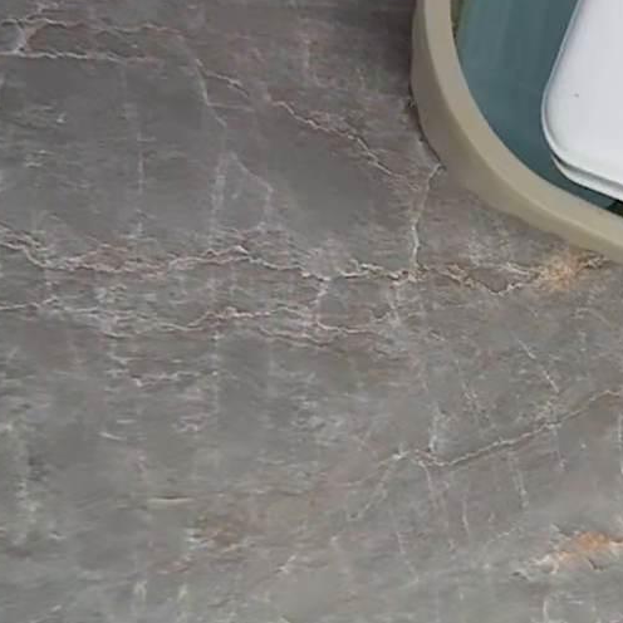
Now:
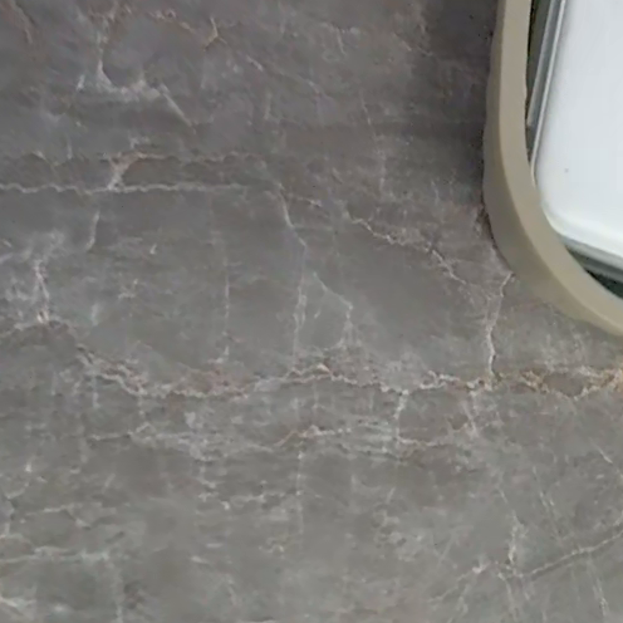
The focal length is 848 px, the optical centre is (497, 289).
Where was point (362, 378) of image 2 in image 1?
[282, 262]
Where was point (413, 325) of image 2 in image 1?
[336, 212]
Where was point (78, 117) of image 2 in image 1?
out of view
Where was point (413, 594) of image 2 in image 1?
[331, 478]
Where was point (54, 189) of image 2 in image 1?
out of view
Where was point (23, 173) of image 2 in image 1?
out of view
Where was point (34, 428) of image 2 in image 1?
out of view
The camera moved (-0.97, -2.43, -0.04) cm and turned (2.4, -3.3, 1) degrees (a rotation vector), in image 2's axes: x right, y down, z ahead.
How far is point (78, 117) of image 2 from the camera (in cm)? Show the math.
Same point in image 1: out of view, so can't triangulate
Estimated depth ≈ 27.2 cm
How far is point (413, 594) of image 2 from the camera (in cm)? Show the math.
Same point in image 1: (331, 478)
Lens distortion: small, but non-square pixels can throw off triangulation
Estimated depth ≈ 28.6 cm
